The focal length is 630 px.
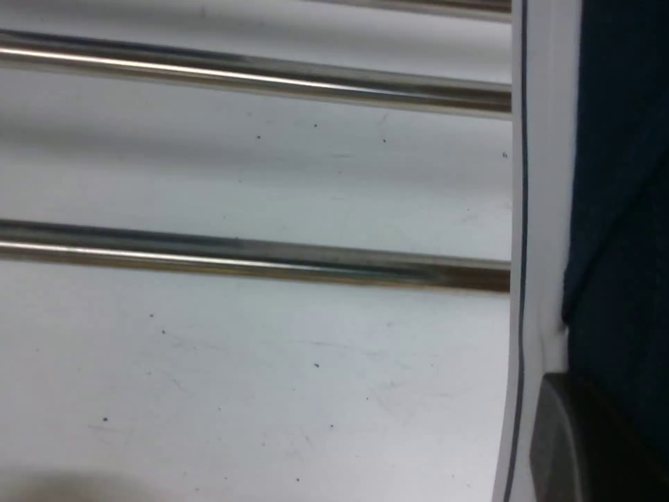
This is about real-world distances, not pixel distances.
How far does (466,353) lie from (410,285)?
35 millimetres

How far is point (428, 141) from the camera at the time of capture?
27.8 cm

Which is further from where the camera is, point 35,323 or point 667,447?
point 35,323

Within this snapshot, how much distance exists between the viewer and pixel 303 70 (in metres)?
0.275

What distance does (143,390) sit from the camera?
237 millimetres

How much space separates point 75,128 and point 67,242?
5.0 centimetres

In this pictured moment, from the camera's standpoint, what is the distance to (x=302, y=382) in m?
0.242

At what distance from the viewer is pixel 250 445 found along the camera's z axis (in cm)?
23.4

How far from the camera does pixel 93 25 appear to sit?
28.0 centimetres

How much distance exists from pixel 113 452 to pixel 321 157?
5.57 inches

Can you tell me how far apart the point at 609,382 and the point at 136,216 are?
0.660ft

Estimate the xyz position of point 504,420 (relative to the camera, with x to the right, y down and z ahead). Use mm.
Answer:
(64, 64, 236)

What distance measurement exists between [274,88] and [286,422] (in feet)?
0.465

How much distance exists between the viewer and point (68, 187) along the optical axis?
25.8cm

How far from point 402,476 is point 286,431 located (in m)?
0.046

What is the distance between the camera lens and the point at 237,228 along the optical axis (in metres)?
0.259

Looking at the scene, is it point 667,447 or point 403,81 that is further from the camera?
point 403,81

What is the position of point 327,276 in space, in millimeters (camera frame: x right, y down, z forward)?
(-3, 10, 255)

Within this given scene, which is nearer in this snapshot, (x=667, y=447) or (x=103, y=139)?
(x=667, y=447)

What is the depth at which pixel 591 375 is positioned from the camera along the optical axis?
0.348 feet

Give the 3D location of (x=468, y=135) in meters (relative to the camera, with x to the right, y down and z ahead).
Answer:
(0.060, -0.051, 0.280)

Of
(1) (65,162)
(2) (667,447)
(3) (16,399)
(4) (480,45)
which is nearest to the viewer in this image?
(2) (667,447)

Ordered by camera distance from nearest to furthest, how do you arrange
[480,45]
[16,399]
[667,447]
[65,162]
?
[667,447] < [16,399] < [65,162] < [480,45]
